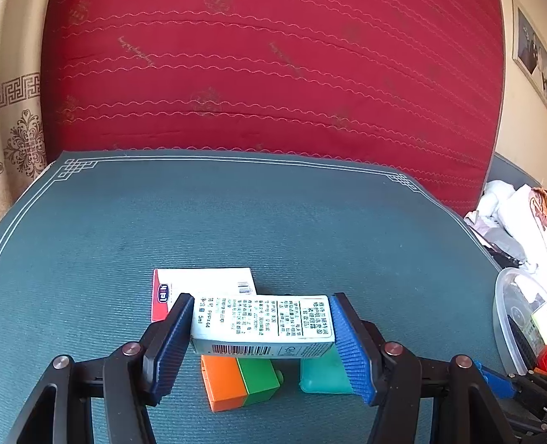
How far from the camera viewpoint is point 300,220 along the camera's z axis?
31.3 centimetres

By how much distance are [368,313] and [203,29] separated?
1.785ft

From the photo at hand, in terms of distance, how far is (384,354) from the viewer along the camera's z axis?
0.235 feet

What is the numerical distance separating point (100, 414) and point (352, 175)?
0.51 meters

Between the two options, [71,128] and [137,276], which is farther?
[71,128]

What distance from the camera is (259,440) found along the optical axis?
0.361ft

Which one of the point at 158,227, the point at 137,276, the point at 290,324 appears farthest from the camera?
the point at 158,227

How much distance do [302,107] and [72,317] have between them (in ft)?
1.82

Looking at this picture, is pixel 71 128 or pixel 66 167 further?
pixel 71 128

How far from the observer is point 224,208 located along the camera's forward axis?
0.30 metres

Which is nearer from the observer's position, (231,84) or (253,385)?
(253,385)

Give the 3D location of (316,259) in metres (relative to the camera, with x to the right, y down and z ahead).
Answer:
(0.044, 0.038, 0.257)

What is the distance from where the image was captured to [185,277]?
0.17 meters

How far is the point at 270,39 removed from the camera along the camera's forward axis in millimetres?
439

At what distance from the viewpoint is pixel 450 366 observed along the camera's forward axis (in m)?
0.06

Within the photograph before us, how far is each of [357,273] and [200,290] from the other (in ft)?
0.53

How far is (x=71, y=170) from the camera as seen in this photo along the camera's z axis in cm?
31.9

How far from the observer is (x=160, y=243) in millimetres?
232

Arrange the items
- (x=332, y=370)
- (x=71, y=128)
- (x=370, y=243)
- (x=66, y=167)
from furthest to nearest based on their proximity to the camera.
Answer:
(x=71, y=128)
(x=66, y=167)
(x=370, y=243)
(x=332, y=370)

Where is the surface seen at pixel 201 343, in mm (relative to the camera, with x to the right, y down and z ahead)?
(-29, 50, 95)

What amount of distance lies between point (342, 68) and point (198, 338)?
616 mm

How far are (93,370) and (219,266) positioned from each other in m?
0.17

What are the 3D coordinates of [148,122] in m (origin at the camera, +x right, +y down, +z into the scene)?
(-0.248, -0.203, 0.447)
